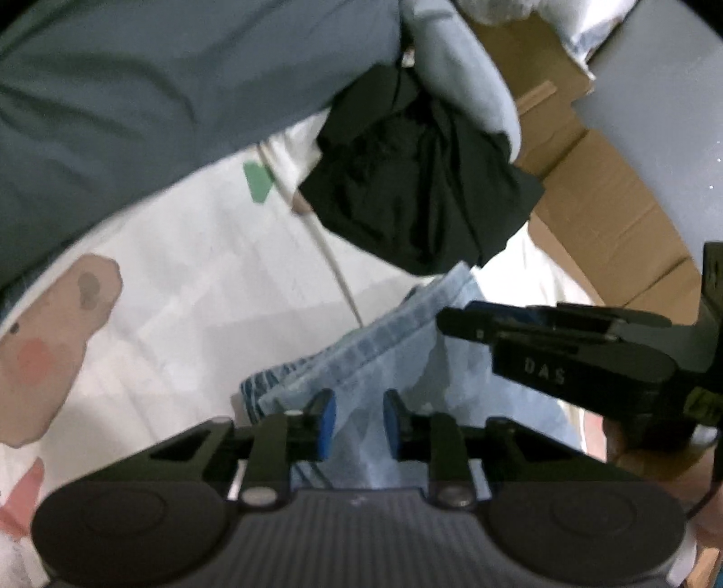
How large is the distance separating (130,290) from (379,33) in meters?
0.357

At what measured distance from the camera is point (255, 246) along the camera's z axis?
11.21 inches

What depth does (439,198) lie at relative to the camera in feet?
1.077

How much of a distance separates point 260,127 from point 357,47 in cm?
13.7

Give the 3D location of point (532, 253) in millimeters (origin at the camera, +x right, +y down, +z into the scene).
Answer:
(236, -74, 419)

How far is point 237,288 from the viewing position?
0.857ft

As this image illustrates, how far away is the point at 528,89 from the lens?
0.429 m

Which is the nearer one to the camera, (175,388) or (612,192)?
(175,388)

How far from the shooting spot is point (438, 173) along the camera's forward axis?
0.327 meters

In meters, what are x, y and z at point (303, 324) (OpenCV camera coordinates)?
(-0.049, 0.015, 0.268)

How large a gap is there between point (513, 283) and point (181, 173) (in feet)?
1.257

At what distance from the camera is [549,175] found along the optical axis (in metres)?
0.506

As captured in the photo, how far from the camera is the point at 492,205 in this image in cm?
34.4

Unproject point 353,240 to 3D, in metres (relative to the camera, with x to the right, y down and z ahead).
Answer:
(-0.010, -0.065, 0.323)

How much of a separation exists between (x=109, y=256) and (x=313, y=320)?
0.627 feet

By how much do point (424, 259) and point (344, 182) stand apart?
0.373ft

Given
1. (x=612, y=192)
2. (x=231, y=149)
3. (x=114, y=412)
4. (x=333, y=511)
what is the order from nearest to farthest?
(x=333, y=511)
(x=114, y=412)
(x=231, y=149)
(x=612, y=192)

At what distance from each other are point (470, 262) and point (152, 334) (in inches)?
12.26

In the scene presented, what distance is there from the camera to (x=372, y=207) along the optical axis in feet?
1.072

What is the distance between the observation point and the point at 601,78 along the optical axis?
13.88 inches

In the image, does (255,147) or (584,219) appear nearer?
(255,147)

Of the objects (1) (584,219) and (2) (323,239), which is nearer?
(2) (323,239)

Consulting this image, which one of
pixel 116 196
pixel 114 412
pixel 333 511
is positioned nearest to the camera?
pixel 333 511
